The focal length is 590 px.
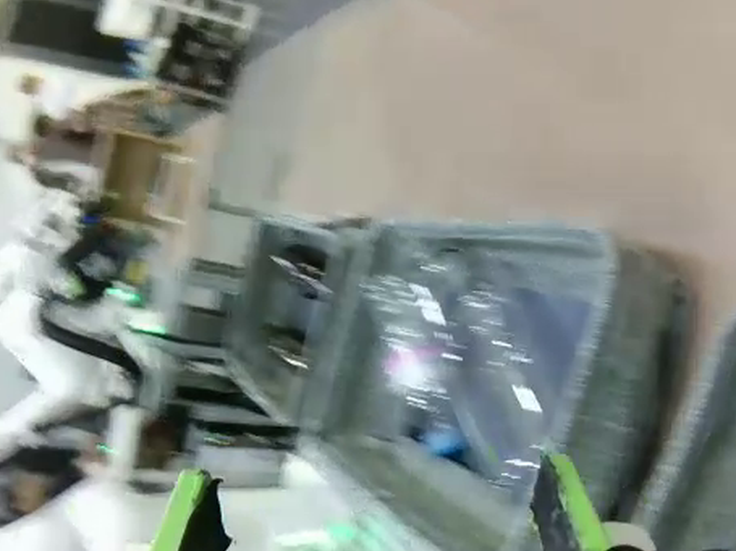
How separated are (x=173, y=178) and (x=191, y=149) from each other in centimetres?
16.4

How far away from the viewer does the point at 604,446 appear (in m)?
0.300

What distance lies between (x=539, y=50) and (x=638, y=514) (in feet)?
1.336

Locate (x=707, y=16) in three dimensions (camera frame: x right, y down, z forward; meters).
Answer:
(0.249, -0.195, 0.354)

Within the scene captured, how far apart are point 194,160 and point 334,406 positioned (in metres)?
1.662

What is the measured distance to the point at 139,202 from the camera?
217.5 cm

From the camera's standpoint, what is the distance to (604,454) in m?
0.301

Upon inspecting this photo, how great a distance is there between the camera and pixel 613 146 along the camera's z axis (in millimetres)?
422

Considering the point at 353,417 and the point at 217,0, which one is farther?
the point at 217,0

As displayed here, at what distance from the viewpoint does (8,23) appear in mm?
4528

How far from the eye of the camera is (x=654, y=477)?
337 millimetres

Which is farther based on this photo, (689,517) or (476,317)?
(476,317)

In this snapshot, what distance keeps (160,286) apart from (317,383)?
6.134 ft

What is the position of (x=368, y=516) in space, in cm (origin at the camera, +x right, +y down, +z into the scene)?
(0.1, 35.3, 81.2)

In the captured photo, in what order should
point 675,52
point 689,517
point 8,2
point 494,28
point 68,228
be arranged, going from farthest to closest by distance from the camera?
point 8,2 → point 68,228 → point 494,28 → point 675,52 → point 689,517

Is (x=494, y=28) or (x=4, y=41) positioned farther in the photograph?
(x=4, y=41)

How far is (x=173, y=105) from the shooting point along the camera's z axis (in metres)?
4.058

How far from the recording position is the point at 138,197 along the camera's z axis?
217.0 centimetres

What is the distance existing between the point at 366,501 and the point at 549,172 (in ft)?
1.004

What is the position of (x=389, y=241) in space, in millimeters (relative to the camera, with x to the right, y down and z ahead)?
(19, -31, 539)

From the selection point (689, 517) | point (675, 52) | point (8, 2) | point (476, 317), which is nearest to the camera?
point (689, 517)

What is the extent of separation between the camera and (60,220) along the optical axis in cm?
70.3

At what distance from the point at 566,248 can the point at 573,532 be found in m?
0.307
